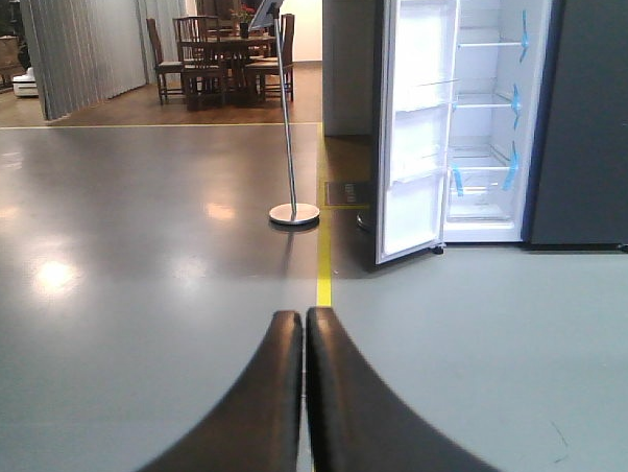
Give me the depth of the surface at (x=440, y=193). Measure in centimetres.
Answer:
210.1 centimetres
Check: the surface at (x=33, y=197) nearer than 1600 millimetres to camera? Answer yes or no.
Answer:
no
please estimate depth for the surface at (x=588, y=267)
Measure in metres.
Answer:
2.086 metres
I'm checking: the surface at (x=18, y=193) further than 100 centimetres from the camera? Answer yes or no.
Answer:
yes
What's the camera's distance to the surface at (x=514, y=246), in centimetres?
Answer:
227.0 centimetres
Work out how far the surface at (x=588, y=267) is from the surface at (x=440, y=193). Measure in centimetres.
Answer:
64.2 centimetres
